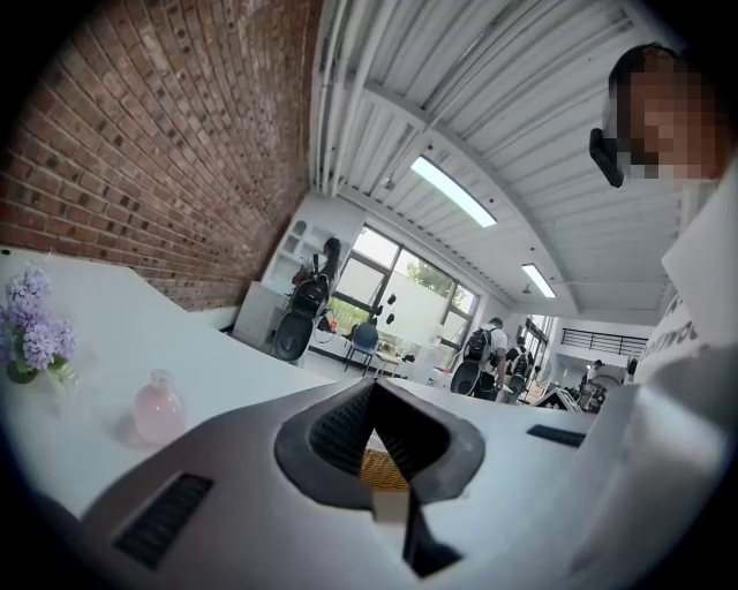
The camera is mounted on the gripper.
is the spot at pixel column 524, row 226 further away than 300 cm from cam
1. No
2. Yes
1

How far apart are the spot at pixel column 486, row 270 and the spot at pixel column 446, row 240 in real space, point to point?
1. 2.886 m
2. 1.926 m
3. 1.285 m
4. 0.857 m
3

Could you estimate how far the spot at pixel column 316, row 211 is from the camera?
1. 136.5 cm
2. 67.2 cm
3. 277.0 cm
3

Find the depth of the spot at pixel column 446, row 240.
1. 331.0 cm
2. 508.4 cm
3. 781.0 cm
1

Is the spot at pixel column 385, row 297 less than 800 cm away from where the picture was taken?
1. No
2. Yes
2

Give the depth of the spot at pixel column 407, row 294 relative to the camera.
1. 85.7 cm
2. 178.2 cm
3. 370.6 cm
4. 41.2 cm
3

